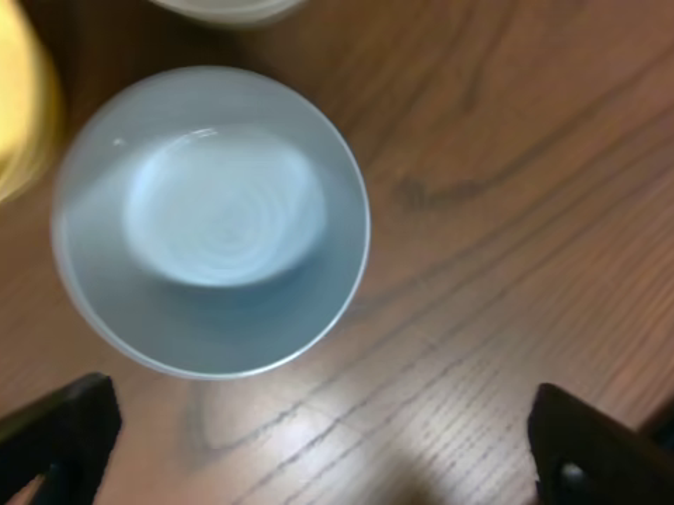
tcp to the grey-blue bowl at (211, 222) along the approach axis, how far
Tell me briefly. The grey-blue bowl at (211, 222): 13.1 cm.
What's the left-right separation from the fingertips to the grey-blue bowl at (211, 222)? Reply in plain English. 5.1 cm left to line up with the grey-blue bowl at (211, 222).
